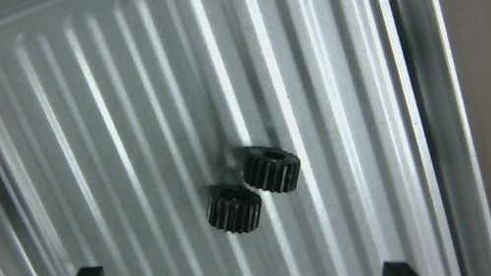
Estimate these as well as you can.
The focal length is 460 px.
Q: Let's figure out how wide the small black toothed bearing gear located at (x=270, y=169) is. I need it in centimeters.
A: About 2.1 centimeters.
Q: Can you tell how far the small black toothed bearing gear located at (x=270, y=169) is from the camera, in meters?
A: About 0.175 meters.
